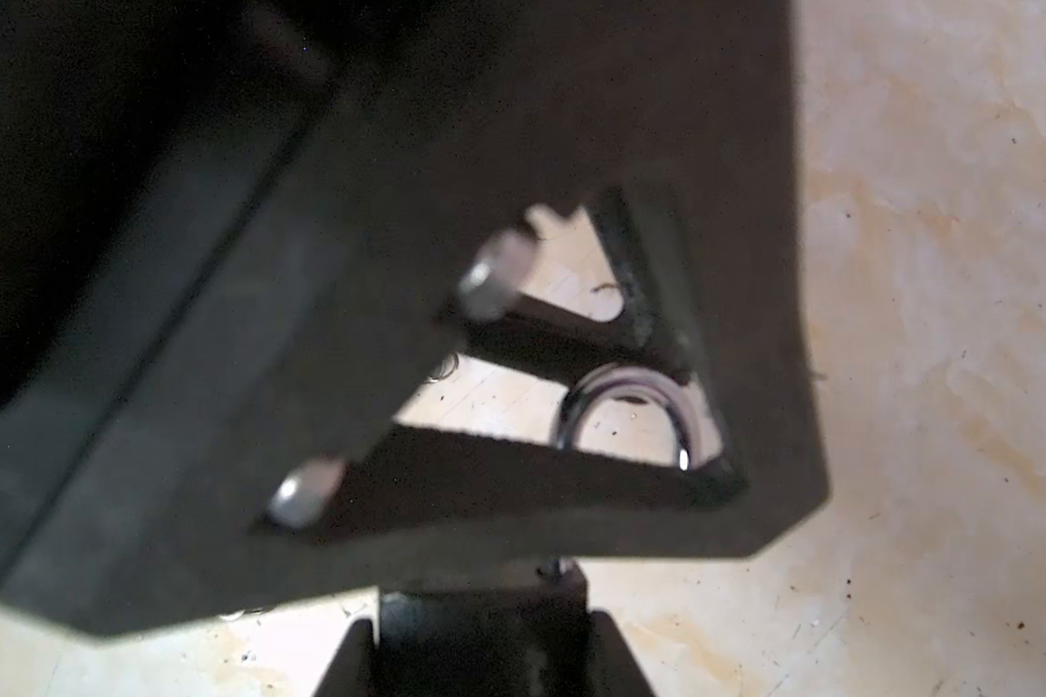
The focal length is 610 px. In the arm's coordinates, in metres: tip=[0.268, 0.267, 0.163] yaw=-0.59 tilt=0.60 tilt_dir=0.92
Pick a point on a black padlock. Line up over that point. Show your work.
Black padlock: pixel (479, 684)
Going straight down, the gripper lands at: (462, 660)
Error right in the picture ≈ 0.002 m
Error up in the picture ≈ 0.002 m
Picture right, in the arm's axes = (cos(yaw), sin(yaw)) = (cos(-0.59), sin(-0.59)) = (0.831, -0.556)
Picture up, in the arm's axes = (-sin(yaw), cos(yaw)) = (0.556, 0.831)
Move = error right × picture right + error up × picture up = 0.002 × (0.831, -0.556) + 0.002 × (0.556, 0.831) = (0.003, 0.001) m
New position = tip + move = (0.268, 0.267) + (0.003, 0.001) = (0.271, 0.268) m
Distance to move = √(0.003² + 0.001²) = 0.003 m
Lined up already (within 0.02 m)? 0.003 < 0.02, so yes
